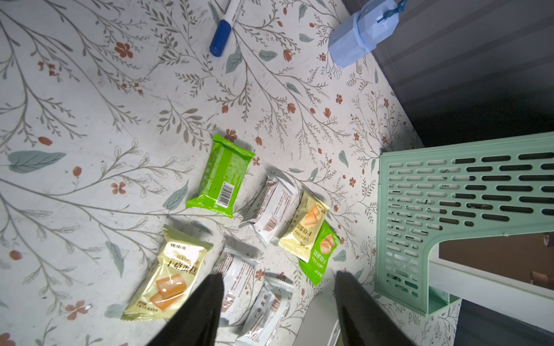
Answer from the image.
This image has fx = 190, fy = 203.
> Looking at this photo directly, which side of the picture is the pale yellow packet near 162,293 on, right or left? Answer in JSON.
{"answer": "left"}
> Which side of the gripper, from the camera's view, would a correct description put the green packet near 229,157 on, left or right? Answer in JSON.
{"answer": "left"}
